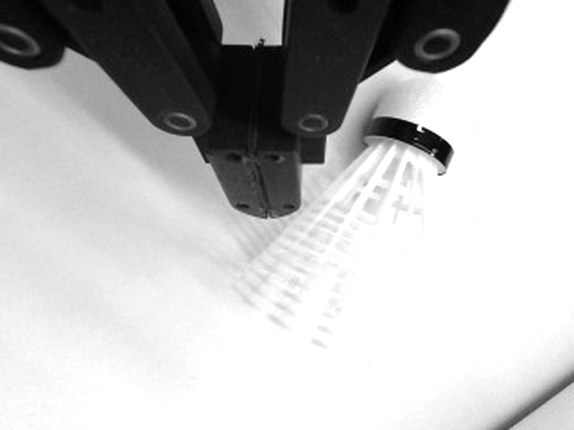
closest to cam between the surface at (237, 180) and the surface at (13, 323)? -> The surface at (237, 180), I think.
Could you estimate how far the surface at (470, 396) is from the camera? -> It's about 19 centimeters away.
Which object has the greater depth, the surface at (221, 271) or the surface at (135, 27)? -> The more distant is the surface at (221, 271).
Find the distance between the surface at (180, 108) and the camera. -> Somewhere near 7 centimeters.
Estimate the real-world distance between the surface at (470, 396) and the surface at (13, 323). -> Estimated: 20 centimeters.
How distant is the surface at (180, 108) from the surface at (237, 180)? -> About 2 centimeters.
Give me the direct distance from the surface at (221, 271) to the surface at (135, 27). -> Just about 10 centimeters.
